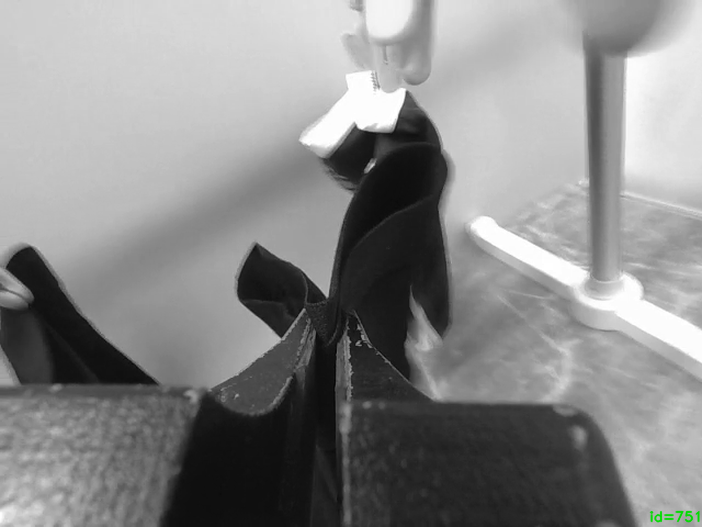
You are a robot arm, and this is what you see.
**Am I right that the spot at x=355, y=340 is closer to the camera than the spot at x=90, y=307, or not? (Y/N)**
Y

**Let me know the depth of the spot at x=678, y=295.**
15.6 in

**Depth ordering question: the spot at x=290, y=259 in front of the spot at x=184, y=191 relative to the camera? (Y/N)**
N

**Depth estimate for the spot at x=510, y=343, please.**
15.9 in

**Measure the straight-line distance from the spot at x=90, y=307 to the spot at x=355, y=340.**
13.8 in

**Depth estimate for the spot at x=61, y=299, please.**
11.3 in

